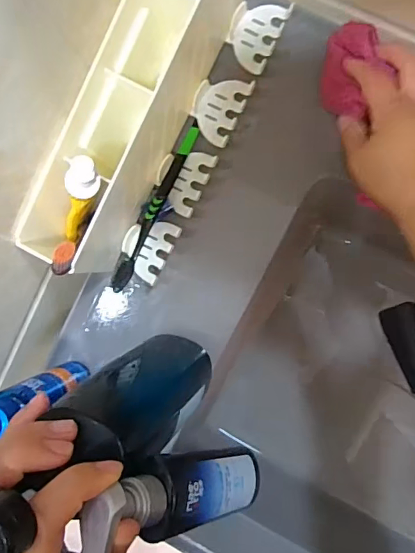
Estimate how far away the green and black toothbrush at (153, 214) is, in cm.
41.8
